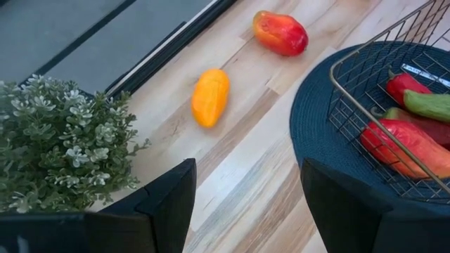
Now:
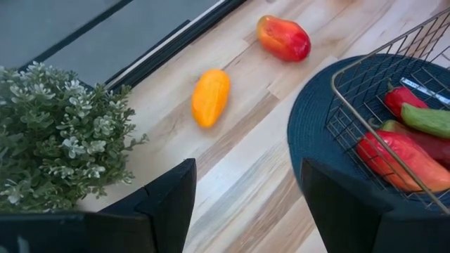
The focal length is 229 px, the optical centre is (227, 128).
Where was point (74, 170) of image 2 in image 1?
[80, 179]
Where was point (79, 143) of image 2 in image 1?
[82, 152]
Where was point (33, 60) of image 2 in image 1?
[33, 73]
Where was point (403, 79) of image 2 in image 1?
[404, 66]
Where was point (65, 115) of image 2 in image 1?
[67, 125]
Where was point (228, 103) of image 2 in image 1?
[229, 102]
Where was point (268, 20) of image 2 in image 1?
[263, 16]
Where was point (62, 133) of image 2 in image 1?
[65, 143]
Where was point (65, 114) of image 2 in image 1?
[67, 124]
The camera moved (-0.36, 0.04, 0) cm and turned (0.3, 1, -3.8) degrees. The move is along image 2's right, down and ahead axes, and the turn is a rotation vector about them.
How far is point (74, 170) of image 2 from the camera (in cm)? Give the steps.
Match in image 1: (80, 179)
Lens distortion: small
With the camera's turn undone = (80, 179) rotated by (-0.3, -1, 3.8) degrees = (71, 171)
Shift in x = 71 - 74 = -3 px, too small to triangulate
Depth ≈ 23.3 cm
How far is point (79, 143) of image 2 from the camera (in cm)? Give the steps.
Match in image 1: (82, 152)
Lens distortion: small
With the camera's turn undone = (82, 152) rotated by (-0.3, -1, 3.8) degrees = (75, 144)
Shift in x = 75 - 79 = -4 px, too small to triangulate
Depth ≈ 22.2 cm
